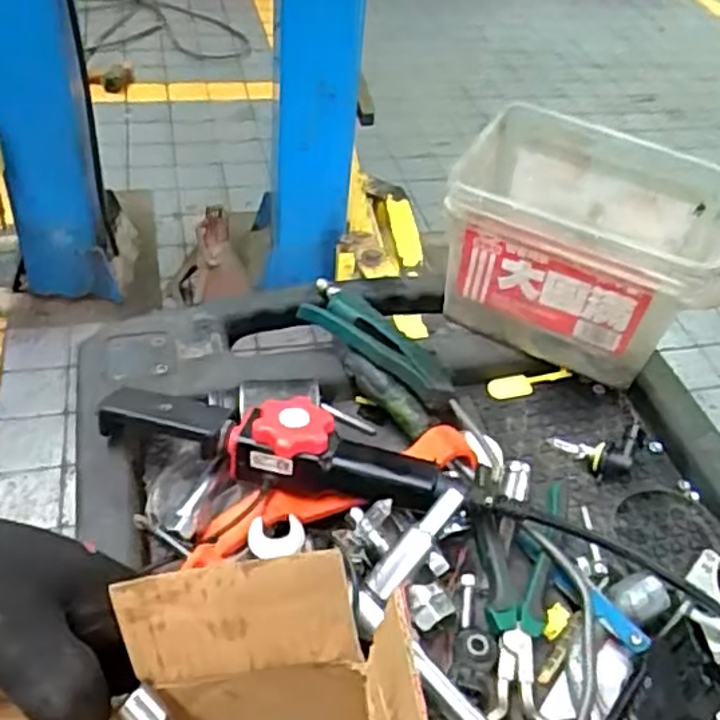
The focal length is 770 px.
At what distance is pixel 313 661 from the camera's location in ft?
1.051

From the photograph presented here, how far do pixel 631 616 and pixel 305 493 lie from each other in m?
0.215

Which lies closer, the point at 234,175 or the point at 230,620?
the point at 230,620

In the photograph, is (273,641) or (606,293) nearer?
(273,641)

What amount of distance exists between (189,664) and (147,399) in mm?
243

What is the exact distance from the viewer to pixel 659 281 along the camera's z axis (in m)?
0.530

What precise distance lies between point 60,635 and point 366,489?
9.29 inches

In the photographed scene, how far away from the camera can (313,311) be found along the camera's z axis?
594 millimetres

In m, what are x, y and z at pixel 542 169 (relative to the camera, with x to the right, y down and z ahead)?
(0.162, -0.169, 0.677)

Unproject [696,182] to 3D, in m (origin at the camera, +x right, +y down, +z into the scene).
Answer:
(0.274, -0.144, 0.619)

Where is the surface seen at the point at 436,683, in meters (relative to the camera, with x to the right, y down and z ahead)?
(0.042, 0.178, 0.428)

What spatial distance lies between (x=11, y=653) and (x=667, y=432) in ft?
1.653

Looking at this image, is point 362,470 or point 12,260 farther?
point 12,260

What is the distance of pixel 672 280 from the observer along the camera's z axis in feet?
1.725

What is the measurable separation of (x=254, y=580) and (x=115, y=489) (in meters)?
0.225

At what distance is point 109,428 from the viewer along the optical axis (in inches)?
20.49

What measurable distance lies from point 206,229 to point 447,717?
166.1 cm

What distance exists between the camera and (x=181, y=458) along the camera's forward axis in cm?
55.4

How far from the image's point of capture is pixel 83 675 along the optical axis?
29.0 cm

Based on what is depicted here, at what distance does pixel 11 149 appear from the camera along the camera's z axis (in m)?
1.866

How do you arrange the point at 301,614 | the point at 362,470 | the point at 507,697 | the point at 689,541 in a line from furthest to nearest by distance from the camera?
the point at 689,541
the point at 362,470
the point at 507,697
the point at 301,614

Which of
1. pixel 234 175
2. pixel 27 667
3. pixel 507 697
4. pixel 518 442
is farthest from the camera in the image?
pixel 234 175

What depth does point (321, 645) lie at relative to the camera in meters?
0.316
